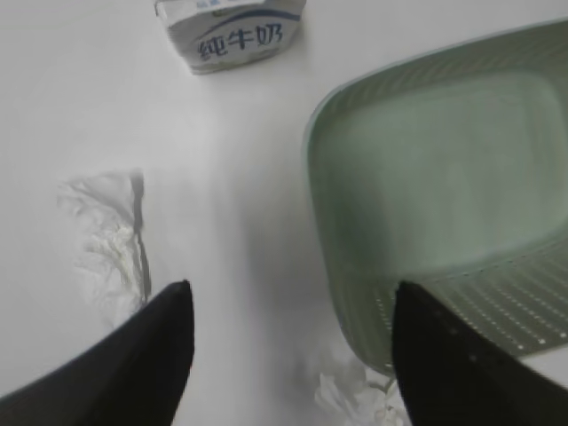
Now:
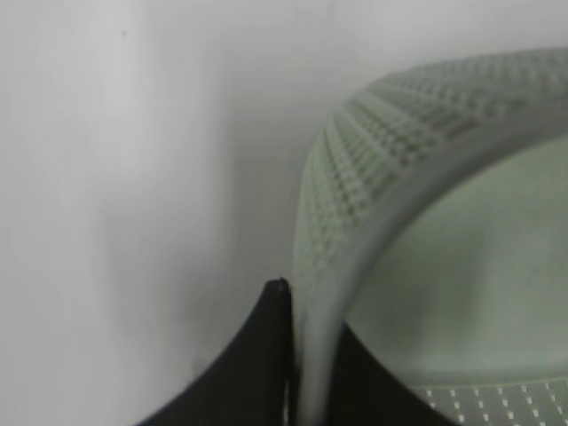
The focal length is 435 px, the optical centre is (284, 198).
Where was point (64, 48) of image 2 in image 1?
[245, 169]
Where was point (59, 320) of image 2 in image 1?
[237, 333]
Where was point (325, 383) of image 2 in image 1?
on the gripper
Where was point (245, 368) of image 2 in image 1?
on the gripper
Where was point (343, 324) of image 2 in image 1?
on the gripper
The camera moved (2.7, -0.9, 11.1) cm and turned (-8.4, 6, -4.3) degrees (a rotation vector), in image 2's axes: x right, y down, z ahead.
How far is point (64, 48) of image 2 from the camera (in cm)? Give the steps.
Same point in image 1: (245, 169)
Lens distortion: small
Without the rotation = (245, 169) rotated by (8.4, -6, 4.3) degrees = (202, 98)
Shift in x = 202 − 64 = 138 px
Pixels from centre = 202 − 284 = -82 px
Depth = (focal length × move right − pixels from centre × move ahead) / shift = (435 × 2.7 − (-82) × 11.1) / 138 = (1174.5 − (-910.2)) / 138 = 2084.7 / 138 = 15.1 cm
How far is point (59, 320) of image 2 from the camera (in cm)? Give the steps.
Same point in image 1: (237, 333)
Lens distortion: small
Without the rotation = (237, 333) rotated by (8.4, -6, 4.3) degrees = (185, 262)
Shift in x = 185 − 59 = 126 px
Pixels from centre = 185 − 284 = -99 px
Depth = (focal length × move right − pixels from centre × move ahead) / shift = (435 × 2.7 − (-99) × 11.1) / 126 = (1174.5 − (-1098.9)) / 126 = 2273.4 / 126 = 18.0 cm
